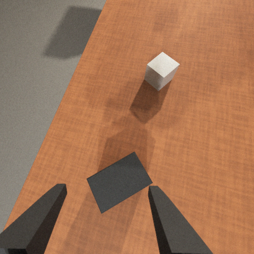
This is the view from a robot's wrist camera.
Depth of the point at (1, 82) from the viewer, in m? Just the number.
1.309
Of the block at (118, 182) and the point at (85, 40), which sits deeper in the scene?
point at (85, 40)
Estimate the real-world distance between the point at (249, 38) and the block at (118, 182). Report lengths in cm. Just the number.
39.7
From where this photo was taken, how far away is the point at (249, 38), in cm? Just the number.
29.6
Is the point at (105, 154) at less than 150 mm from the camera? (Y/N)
N
